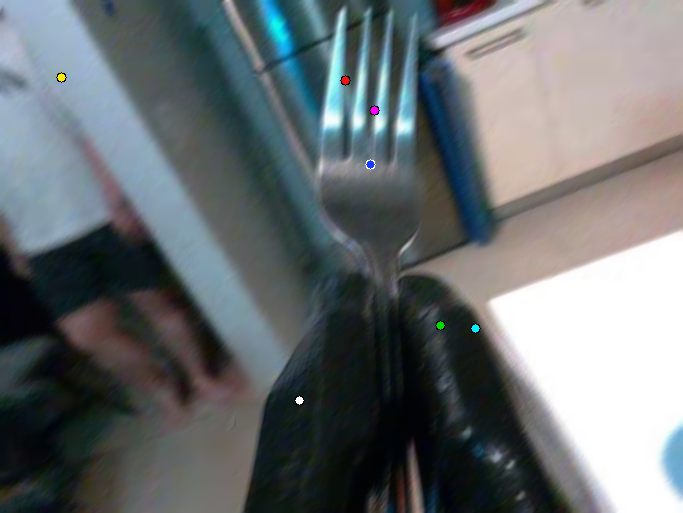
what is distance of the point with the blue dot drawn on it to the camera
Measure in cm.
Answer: 11.6
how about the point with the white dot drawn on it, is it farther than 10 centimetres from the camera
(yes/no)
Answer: No.
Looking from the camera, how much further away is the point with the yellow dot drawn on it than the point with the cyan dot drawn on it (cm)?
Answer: 91.9
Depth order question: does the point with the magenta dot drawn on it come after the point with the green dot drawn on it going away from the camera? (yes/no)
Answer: Yes.
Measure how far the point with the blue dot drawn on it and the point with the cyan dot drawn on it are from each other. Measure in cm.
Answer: 5.7
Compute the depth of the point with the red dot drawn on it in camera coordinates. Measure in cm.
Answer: 13.9
